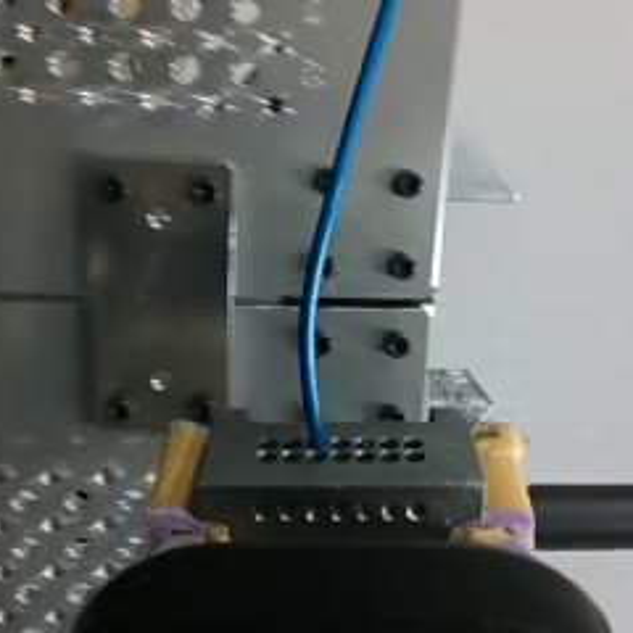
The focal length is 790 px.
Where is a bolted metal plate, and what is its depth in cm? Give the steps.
Pixel: (156, 296)
Endpoints: (155, 162), (155, 428)
Span in pixels = 428 − 162 = 266 px
Actual span ≈ 9.7 cm
Depth = focal length × actual span / span in pixels = 790 × 9.7 / 266 = 28.8 cm
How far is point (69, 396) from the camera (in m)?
0.296
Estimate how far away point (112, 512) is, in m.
0.309
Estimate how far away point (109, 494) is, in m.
0.307
